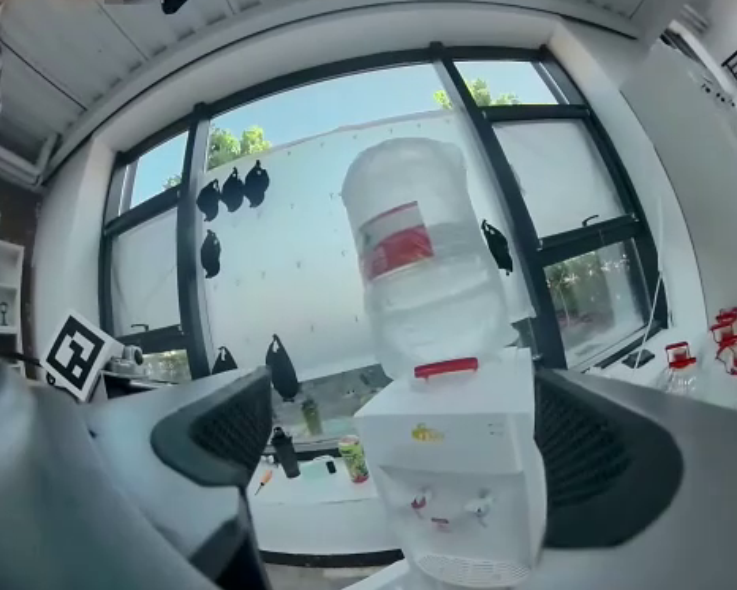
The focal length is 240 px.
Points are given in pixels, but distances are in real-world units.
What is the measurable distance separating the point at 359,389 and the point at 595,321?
1.30m

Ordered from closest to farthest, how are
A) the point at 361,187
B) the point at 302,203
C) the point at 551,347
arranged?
the point at 361,187 → the point at 551,347 → the point at 302,203

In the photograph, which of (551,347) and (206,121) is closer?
(551,347)

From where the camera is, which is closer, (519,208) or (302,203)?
(519,208)

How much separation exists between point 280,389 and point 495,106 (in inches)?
76.09

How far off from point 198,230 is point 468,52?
212.8cm

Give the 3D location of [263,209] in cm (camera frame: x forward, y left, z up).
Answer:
(120.2, 58.2, 44.9)

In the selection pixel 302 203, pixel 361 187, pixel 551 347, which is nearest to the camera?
pixel 361 187

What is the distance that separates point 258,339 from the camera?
1181mm

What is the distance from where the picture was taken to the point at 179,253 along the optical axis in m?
1.17

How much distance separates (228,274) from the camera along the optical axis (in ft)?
3.98

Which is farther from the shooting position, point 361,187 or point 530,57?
point 530,57

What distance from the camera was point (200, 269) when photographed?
3.976 ft

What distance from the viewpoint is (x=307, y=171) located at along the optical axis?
118.5 cm

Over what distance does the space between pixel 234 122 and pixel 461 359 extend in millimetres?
1928

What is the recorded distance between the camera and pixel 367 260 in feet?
1.41

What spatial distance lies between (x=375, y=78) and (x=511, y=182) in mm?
1137

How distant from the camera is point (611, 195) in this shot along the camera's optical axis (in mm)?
912

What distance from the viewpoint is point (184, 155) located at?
1.21 m

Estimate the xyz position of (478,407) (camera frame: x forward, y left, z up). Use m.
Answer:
(0.305, -0.149, -0.162)

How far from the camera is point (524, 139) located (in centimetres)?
98.9

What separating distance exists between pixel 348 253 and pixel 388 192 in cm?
77.1

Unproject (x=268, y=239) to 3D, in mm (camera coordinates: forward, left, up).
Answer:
(1192, 531, 278)
